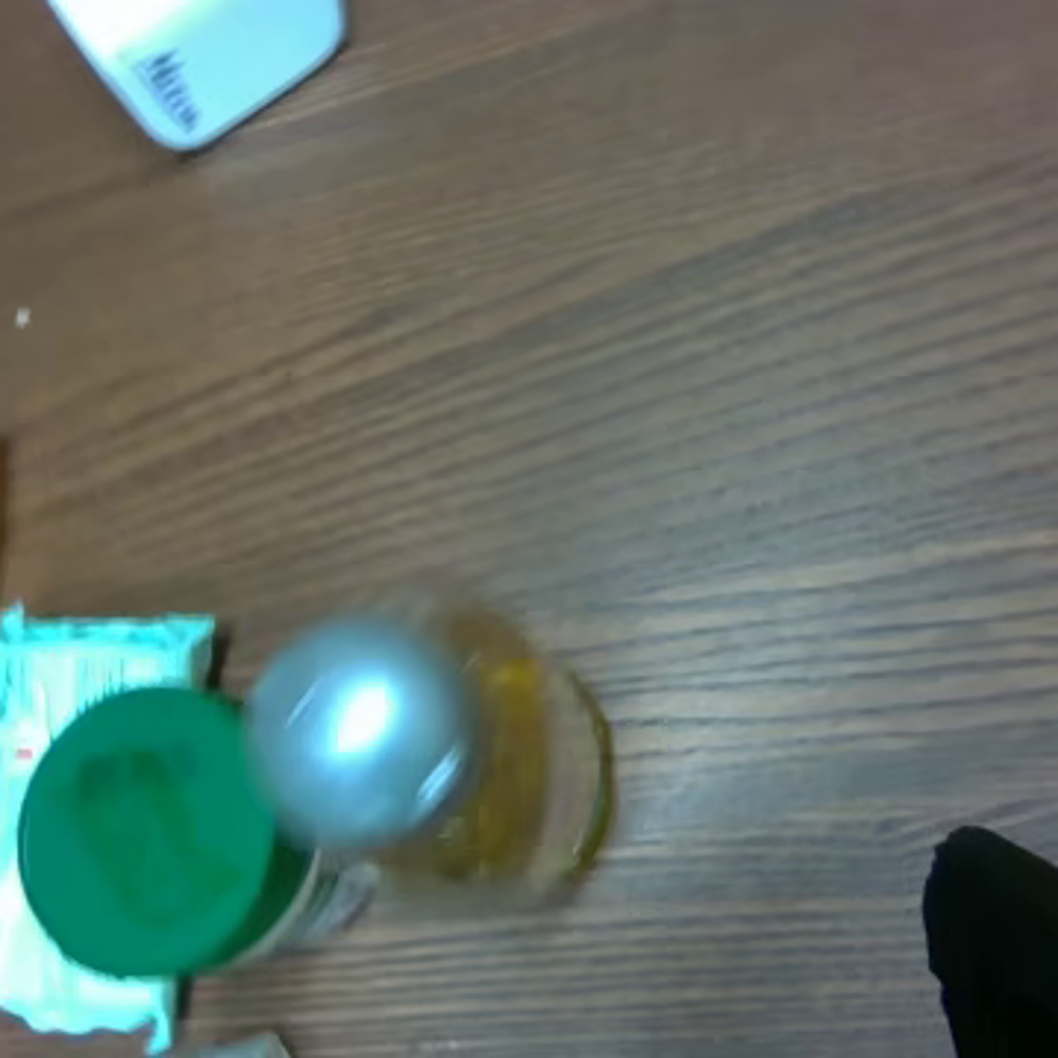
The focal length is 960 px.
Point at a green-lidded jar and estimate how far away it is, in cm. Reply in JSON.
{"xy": [168, 883], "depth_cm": 21.1}
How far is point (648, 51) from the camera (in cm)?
34.6
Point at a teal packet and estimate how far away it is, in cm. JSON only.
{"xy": [63, 662], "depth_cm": 29.4}
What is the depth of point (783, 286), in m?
0.31
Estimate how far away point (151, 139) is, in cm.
39.0
